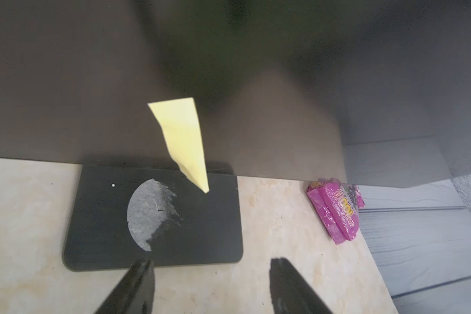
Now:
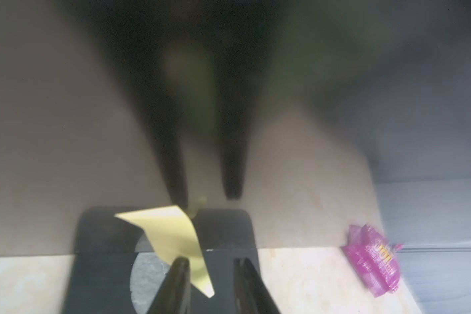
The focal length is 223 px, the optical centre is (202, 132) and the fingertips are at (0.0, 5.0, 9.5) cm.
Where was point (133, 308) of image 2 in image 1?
[129, 234]
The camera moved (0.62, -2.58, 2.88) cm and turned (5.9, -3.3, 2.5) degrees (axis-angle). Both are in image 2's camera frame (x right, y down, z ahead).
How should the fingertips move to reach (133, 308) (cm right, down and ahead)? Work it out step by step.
In image 1: (129, 234)
Lens distortion: small, but non-square pixels can throw off triangulation
Depth ~ 23.8 cm
Right of the camera ~ -7.5 cm
Down from the camera ~ 17.5 cm
From the fingertips = (right, down, depth) - fingertips = (-7.5, 17.5, 23.8) - (0.0, 5.0, 9.5) = (-7.5, 12.5, 14.3) cm
Is that point where the fingertips would close? no
